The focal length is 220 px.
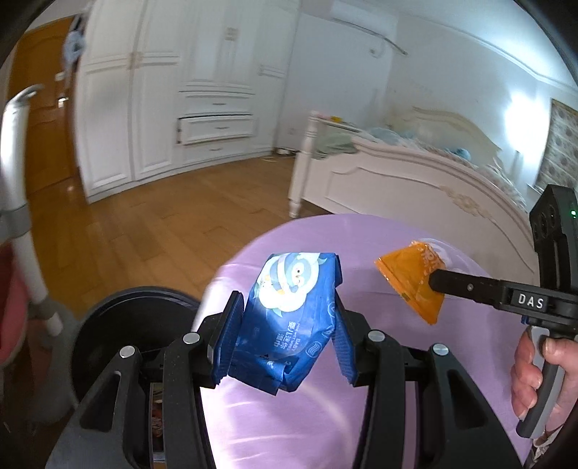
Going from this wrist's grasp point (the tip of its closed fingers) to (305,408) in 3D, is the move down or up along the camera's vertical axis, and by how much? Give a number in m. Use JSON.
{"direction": "down", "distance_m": 0.090}

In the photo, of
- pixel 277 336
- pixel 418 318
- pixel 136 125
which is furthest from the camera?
pixel 136 125

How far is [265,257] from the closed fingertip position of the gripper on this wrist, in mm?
134

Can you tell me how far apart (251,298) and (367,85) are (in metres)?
3.21

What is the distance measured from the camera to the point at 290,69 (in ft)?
6.83

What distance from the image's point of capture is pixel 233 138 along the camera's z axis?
6.812 feet

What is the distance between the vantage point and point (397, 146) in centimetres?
89.3

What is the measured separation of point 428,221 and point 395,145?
1.357ft

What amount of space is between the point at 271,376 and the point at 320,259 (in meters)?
0.06

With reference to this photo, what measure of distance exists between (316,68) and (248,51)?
0.94 m

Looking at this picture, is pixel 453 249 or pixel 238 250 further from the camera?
pixel 238 250

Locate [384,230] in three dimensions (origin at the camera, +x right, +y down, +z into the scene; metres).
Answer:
(0.183, -0.018, 0.372)

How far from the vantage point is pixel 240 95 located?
72.36 inches

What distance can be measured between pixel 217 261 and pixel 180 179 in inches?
43.31

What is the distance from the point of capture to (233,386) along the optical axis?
0.13 m

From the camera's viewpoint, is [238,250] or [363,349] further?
[238,250]

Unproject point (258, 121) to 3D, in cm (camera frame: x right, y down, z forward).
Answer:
(-27.5, -132.5, 220.7)

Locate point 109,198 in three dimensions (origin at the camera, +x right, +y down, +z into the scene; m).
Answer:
(-1.334, -0.317, 1.298)

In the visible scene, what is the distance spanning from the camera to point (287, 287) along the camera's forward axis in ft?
0.34

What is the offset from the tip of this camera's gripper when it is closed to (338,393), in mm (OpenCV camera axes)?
(45, 90, 15)

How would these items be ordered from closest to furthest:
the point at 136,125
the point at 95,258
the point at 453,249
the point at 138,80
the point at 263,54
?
1. the point at 453,249
2. the point at 95,258
3. the point at 138,80
4. the point at 136,125
5. the point at 263,54

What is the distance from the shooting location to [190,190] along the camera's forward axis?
1.56 m

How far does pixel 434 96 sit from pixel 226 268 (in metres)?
3.20

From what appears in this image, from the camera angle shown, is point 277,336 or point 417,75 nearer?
point 277,336

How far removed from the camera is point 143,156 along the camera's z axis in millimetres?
1424

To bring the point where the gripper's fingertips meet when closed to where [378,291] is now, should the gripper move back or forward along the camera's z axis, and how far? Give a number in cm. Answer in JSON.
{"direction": "forward", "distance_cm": 12.3}

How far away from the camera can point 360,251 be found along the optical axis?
310 millimetres
